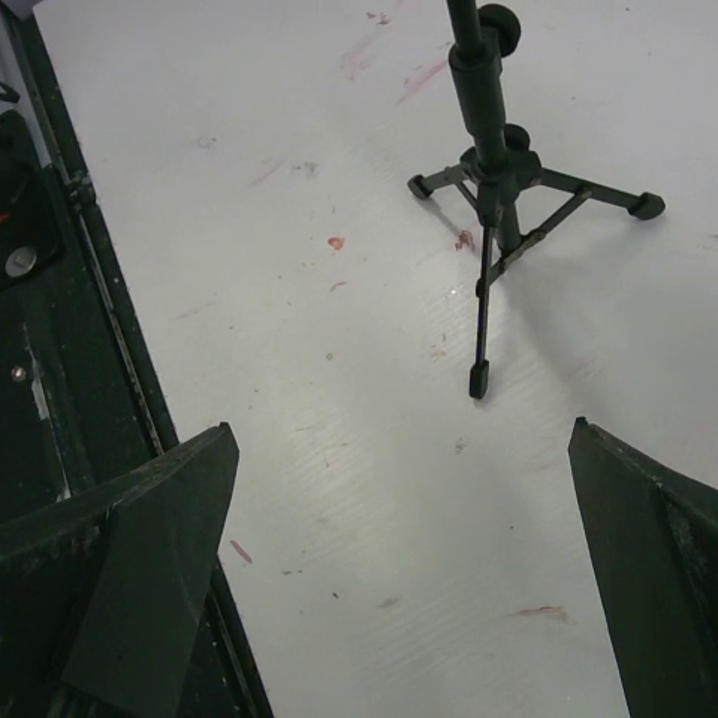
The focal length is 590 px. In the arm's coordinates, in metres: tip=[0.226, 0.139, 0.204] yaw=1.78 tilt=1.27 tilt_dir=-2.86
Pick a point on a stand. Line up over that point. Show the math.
Stand: at (503, 165)
Where the gripper would land: (495, 525)
Gap right in the image ≈ 0.026 m
Gap up in the image ≈ 0.157 m
Image right, in the arm's axes = (cos(yaw), sin(yaw)) = (cos(1.78), sin(1.78)) = (-0.208, 0.978)
Image up, in the arm's axes = (-sin(yaw), cos(yaw)) = (-0.978, -0.208)
Move = gap right * image right + gap up * image up = 0.026 * (-0.208, 0.978) + 0.157 * (-0.978, -0.208) = (-0.159, -0.007) m
Goal = tip + move = (0.226, 0.139) + (-0.159, -0.007) = (0.067, 0.132) m
Distance to move = sqrt((-0.159)^2 + (-0.007)^2) = 0.159 m
Lined up before the move (within 0.02 m)? 0.159 >= 0.02, so no
